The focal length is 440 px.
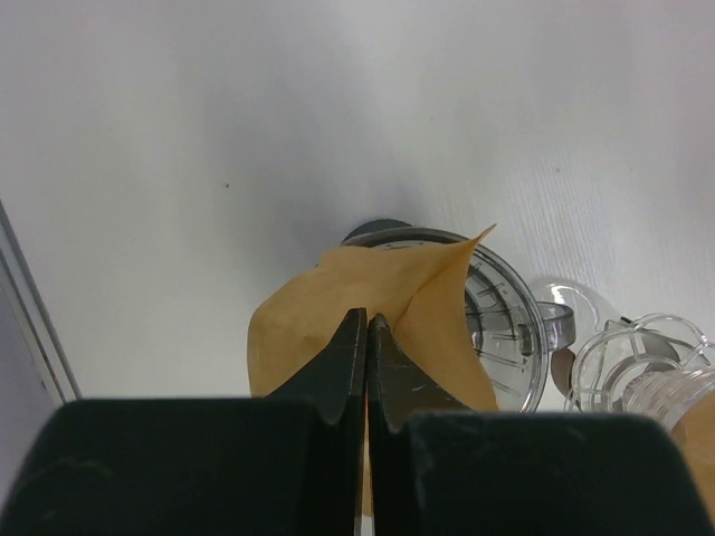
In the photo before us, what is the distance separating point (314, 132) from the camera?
0.355 metres

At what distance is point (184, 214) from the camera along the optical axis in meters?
0.366

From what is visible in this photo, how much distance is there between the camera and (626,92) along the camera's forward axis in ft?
1.142

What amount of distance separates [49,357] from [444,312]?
0.417 meters

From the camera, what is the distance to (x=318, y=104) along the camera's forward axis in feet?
1.153

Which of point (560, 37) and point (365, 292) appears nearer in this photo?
point (365, 292)

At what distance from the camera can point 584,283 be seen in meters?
0.373

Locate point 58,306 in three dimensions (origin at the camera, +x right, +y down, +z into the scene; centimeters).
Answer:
(-26.8, 3.3, 38.0)

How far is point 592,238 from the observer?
1.205 ft

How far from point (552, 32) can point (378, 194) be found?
0.614 feet

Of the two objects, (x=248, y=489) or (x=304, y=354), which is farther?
(x=304, y=354)

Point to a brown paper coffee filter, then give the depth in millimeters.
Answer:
(430, 302), 139 millimeters

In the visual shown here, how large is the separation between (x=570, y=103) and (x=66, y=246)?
1.437 ft

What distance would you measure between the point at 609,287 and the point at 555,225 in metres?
0.074

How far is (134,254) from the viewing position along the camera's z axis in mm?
372

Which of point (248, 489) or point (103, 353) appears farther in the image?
point (103, 353)

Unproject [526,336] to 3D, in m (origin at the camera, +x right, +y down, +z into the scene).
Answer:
(0.066, 0.027, 0.175)

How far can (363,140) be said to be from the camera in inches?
13.99

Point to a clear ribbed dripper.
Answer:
(509, 329)
